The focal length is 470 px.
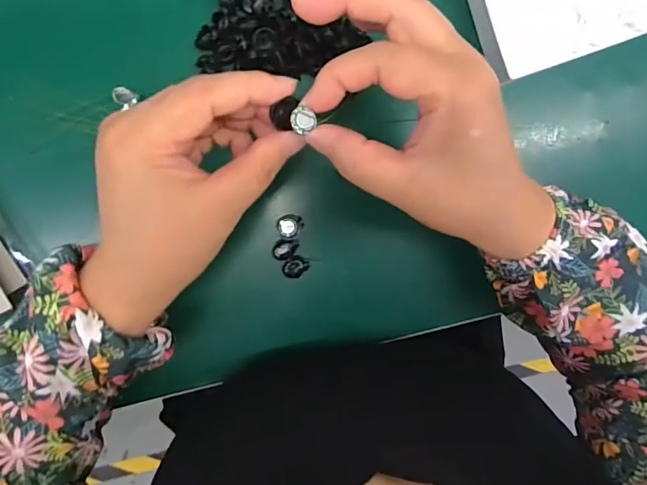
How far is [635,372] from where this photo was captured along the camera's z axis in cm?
28.0

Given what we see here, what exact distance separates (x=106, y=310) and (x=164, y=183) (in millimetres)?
73

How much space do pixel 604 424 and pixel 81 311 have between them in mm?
290

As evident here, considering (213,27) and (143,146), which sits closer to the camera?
(143,146)

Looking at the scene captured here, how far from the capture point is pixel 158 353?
25.4cm

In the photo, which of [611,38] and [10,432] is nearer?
[10,432]

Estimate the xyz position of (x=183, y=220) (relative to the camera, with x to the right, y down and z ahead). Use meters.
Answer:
(-0.060, -0.009, 0.204)

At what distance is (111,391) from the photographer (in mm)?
262

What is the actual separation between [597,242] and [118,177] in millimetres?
230

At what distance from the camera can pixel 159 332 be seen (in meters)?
0.25

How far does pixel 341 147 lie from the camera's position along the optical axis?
0.674 ft

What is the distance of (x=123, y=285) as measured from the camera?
22.1 cm

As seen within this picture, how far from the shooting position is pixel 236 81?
0.20 metres

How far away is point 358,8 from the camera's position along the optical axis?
7.75 inches

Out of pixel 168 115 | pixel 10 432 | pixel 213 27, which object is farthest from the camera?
pixel 213 27

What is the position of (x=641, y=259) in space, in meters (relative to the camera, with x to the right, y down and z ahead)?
(0.186, 0.009, 0.274)

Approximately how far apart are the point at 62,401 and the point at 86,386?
1.5 cm

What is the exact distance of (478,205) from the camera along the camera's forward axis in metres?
0.20

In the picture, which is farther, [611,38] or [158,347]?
[611,38]

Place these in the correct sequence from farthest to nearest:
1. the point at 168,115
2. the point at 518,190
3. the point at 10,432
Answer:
the point at 10,432
the point at 518,190
the point at 168,115

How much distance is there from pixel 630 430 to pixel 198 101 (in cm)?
28.1

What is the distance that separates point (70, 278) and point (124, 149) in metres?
0.08

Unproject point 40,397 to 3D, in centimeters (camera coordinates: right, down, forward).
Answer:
(-13.8, 7.5, 23.3)
